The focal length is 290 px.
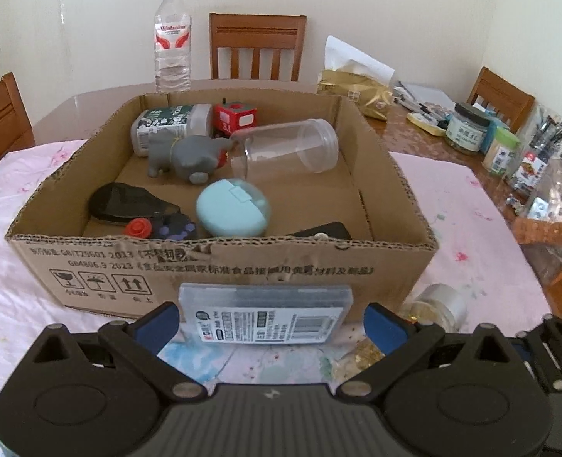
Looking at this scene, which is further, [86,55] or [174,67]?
[86,55]

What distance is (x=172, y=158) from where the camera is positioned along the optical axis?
9.04 inches

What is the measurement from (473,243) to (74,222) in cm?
37.3

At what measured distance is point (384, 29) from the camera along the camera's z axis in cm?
96.9

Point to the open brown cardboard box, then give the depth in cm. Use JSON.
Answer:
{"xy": [213, 275], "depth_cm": 13.4}

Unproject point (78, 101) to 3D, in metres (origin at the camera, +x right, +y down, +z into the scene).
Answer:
(-0.450, -0.290, 0.478)

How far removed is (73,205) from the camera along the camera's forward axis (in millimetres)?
185

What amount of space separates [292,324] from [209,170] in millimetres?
146

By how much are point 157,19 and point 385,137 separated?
1.315ft

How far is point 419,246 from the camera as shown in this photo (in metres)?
0.13

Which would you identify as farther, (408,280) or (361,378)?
(408,280)

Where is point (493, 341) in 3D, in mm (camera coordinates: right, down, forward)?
(71, 37, 71)

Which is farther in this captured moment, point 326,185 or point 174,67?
point 174,67

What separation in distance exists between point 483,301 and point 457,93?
56.18 inches

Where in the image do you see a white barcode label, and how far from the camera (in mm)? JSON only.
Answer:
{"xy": [265, 313], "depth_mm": 138}

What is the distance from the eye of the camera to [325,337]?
0.16 metres

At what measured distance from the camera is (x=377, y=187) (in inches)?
8.54

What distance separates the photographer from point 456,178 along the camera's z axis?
34.2cm

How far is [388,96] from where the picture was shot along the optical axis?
0.42 meters
